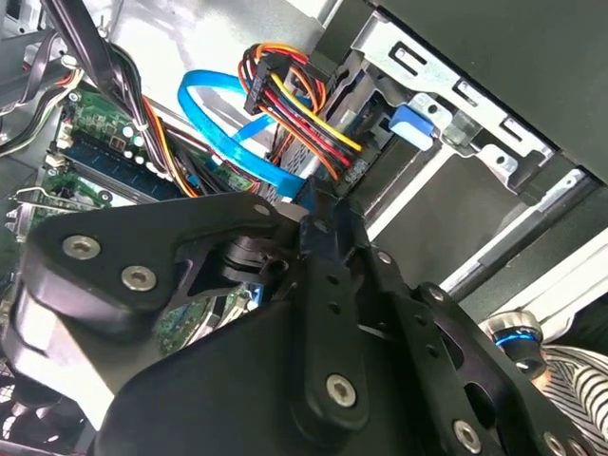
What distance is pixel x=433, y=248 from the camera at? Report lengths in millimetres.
The camera is 206mm from pixel x=433, y=248.
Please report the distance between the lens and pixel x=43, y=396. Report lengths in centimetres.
About 30.9cm.
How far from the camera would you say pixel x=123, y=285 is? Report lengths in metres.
About 0.067m.
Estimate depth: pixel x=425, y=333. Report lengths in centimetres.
Its depth is about 8.7cm.
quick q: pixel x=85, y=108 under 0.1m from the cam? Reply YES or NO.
NO
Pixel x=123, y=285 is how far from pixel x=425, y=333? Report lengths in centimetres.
Somewhere around 6.6cm.
